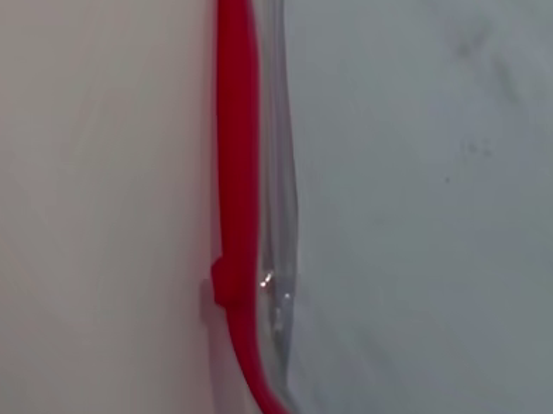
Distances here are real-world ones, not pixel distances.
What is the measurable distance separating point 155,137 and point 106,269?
0.118 feet

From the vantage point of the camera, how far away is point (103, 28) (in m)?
0.202

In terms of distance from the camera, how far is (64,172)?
18.4cm

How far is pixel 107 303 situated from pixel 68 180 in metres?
0.028

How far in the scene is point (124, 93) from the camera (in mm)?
199

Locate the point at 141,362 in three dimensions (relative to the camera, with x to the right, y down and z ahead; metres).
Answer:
(-0.028, 0.033, 0.179)

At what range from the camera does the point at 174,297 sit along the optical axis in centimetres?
18.9

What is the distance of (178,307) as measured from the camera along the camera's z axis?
0.189 m

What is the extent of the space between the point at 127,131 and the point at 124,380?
2.25 inches

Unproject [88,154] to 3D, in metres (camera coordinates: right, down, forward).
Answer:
(-0.042, -0.012, 0.188)

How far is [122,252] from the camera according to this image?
0.185 m

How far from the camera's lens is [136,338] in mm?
180

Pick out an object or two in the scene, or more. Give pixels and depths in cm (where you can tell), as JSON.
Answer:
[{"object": "zipper", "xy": [239, 126]}, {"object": "small red nub", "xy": [219, 293], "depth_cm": 19.6}, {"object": "bag", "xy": [477, 197]}]

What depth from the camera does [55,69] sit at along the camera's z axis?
7.52 inches

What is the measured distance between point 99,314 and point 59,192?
2.8cm
